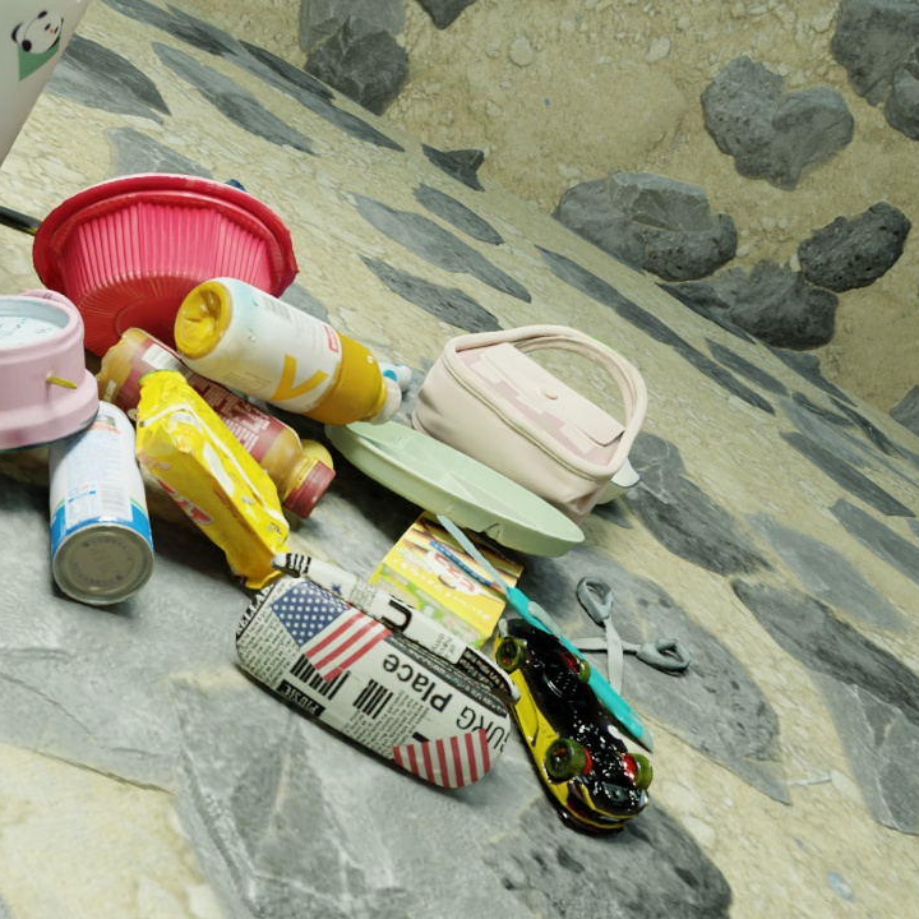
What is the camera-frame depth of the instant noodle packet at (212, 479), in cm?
71.8
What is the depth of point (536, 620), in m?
0.810
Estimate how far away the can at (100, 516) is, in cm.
66.2
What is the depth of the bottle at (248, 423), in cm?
81.1
